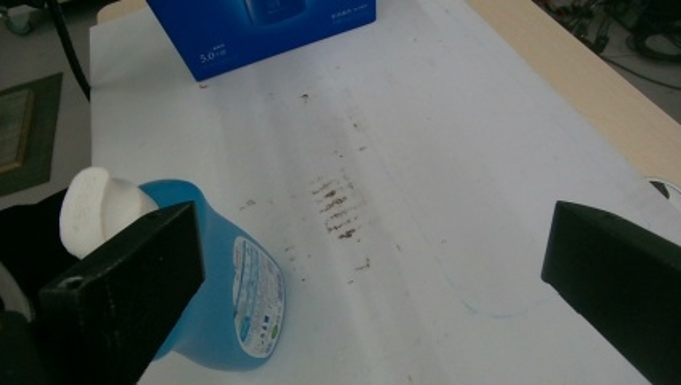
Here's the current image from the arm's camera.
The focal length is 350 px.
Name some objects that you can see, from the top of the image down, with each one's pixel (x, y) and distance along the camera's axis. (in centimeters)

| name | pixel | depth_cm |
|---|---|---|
| blue box | [212, 37] | 39.8 |
| blue plastic bottle | [233, 321] | 20.4 |

